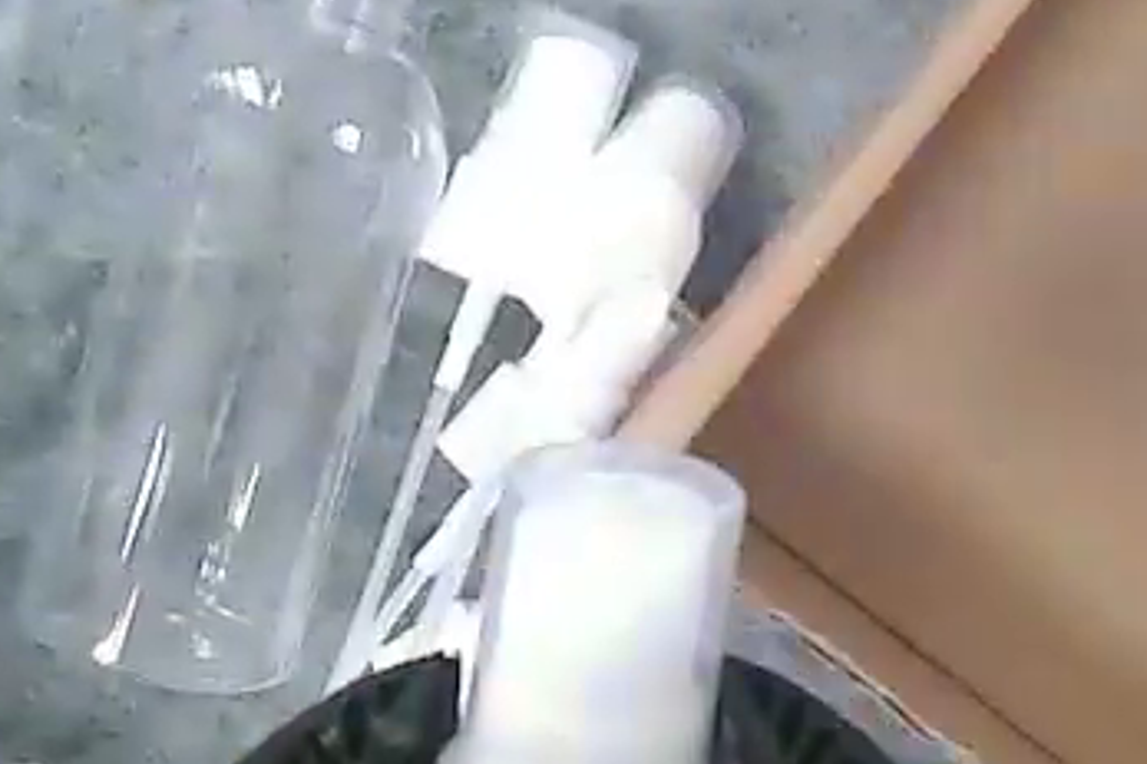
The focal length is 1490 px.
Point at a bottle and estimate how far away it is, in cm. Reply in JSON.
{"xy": [246, 322], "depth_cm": 24.8}
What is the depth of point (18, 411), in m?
0.251
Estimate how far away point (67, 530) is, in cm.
25.4
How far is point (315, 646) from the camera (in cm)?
25.6
